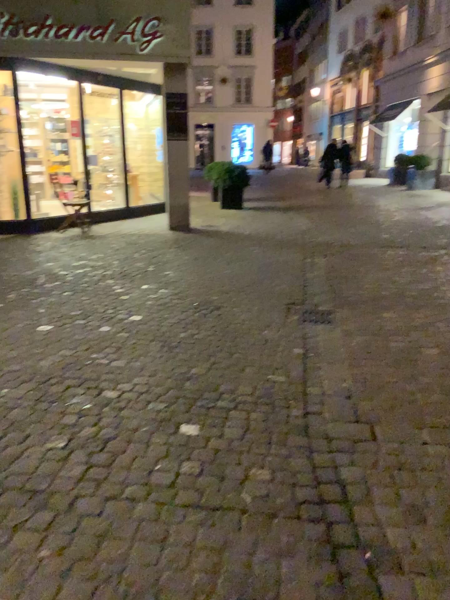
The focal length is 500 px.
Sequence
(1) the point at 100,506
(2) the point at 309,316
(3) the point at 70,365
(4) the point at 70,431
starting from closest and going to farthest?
(1) the point at 100,506 → (4) the point at 70,431 → (3) the point at 70,365 → (2) the point at 309,316

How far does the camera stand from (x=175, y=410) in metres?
2.62

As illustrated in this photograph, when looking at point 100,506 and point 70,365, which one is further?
point 70,365

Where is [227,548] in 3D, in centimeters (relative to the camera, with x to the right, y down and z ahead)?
(1, 88, 173)

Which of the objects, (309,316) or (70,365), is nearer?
(70,365)

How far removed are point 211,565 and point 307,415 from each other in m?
1.11

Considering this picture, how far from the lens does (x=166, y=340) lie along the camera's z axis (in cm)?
355

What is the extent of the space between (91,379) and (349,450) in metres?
1.49

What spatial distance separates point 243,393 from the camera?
283cm

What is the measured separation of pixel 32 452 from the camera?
2.21m

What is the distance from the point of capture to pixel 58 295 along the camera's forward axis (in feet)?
14.5

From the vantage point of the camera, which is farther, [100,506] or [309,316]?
[309,316]

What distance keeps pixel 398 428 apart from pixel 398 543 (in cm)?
79

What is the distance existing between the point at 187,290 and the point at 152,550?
124 inches

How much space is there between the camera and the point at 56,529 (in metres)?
1.77

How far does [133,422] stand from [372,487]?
115cm

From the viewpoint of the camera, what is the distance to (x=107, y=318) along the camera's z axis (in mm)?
3908

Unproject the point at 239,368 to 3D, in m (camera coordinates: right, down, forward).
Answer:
(0.09, 0.47, 3.16)

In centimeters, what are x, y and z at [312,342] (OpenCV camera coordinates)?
(63, 35, 360)

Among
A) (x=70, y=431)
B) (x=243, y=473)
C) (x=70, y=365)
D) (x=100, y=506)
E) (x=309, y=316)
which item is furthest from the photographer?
(x=309, y=316)

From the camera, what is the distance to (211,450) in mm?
2291

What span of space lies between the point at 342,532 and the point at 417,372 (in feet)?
4.99

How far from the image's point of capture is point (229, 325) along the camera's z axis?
3877mm
